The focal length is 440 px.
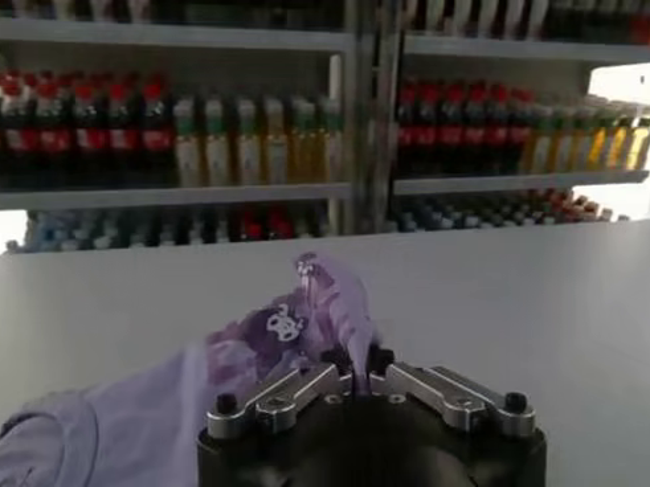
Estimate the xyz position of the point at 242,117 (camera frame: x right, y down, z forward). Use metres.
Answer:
(-0.195, -0.300, 1.046)

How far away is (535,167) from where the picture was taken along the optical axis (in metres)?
1.262

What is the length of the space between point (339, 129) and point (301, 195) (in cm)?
19.1

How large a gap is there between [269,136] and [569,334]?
824 millimetres

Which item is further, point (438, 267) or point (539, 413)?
point (438, 267)

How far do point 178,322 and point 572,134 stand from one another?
1.250 metres

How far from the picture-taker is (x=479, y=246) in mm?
605

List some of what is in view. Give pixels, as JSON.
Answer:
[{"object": "fabric", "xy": [305, 318]}]

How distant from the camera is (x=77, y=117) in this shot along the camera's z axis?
0.959 m

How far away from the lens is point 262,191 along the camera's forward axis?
108.4 cm

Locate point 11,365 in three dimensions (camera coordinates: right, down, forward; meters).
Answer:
(-0.256, 0.100, 0.355)

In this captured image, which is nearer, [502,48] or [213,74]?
[502,48]

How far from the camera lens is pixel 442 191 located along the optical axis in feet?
3.931

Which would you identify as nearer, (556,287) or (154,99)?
(556,287)

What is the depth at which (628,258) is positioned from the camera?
1.929ft

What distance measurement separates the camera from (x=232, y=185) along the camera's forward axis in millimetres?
1087

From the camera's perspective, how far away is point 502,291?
1.622ft

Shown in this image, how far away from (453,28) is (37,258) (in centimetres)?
105.3
